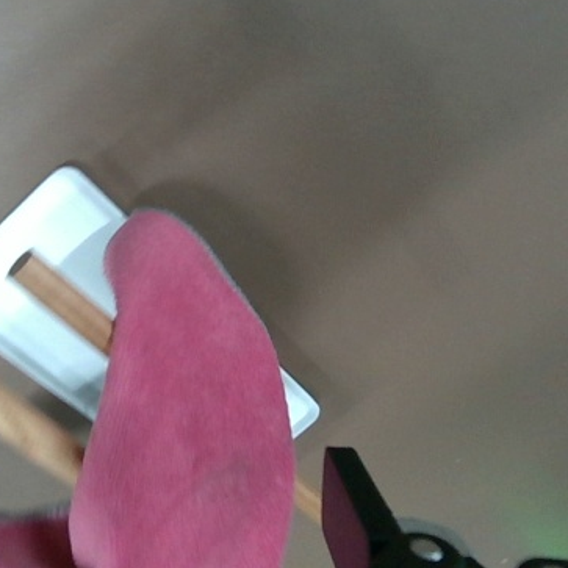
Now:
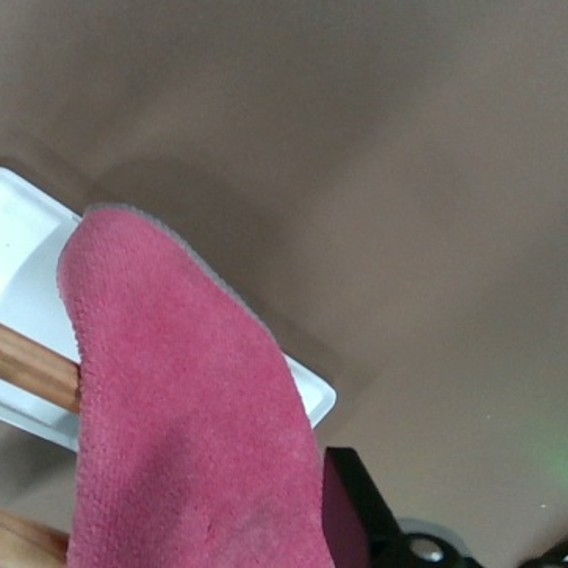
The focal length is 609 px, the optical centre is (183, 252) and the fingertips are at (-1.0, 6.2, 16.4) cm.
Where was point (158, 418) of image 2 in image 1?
[167, 371]
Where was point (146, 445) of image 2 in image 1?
[155, 388]
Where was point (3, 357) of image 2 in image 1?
[62, 300]
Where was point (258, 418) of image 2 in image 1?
[246, 392]
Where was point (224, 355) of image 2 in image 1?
[226, 338]
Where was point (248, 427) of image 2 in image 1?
[236, 397]
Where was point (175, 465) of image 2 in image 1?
[175, 410]
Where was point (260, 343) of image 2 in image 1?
[256, 335]
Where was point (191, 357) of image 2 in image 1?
[200, 333]
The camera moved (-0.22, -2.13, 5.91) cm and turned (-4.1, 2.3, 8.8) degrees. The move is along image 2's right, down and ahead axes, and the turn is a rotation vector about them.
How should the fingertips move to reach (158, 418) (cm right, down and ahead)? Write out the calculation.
Match in image 1: (167, 371)
Lens distortion: small
Without the rotation = (167, 371) rotated by (4.1, -2.3, -8.8) degrees = (158, 329)
Disparity in y = 329 - 418 = -89 px
Pixels from centre = 329 - 252 = 77 px
Depth = (focal length * move down - pixels from centre * move ahead) / disparity = (609 * (-2.13) - 77 * 5.91) / (-89) = (-1297.17 - 455.07) / (-89) = -1752.24 / (-89) = 19.7 cm
Right of the camera = (x - centre x) * depth / focal length = (158 - 183) * 19.7 / 609 = -0.8 cm
Down from the camera = (y - centre y) * depth / focal length = (418 - 252) * 19.7 / 609 = 5.4 cm
Offset = (right, down, depth) - fingertips = (-0.8, 5.4, 19.7) - (-1.0, 6.2, 16.4) = (0.2, -0.8, 3.3) cm
Between the fingers? no
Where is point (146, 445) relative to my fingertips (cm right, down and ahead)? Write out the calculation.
Match in image 1: (155, 388)
Lens distortion: small
Without the rotation = (155, 388) rotated by (4.1, -2.3, -8.8) degrees = (149, 348)
Disparity in y = 348 - 445 = -97 px
Pixels from centre = 348 - 252 = 96 px
Depth = (focal length * move down - pixels from centre * move ahead) / disparity = (609 * (-2.13) - 96 * 5.91) / (-97) = (-1297.17 - 567.36) / (-97) = -1864.53 / (-97) = 19.2 cm
Right of the camera = (x - centre x) * depth / focal length = (146 - 183) * 19.2 / 609 = -1.2 cm
Down from the camera = (y - centre y) * depth / focal length = (445 - 252) * 19.2 / 609 = 6.1 cm
Offset = (right, down, depth) - fingertips = (-1.2, 6.1, 19.2) - (-1.0, 6.2, 16.4) = (-0.2, -0.1, 2.8) cm
Between the fingers? no
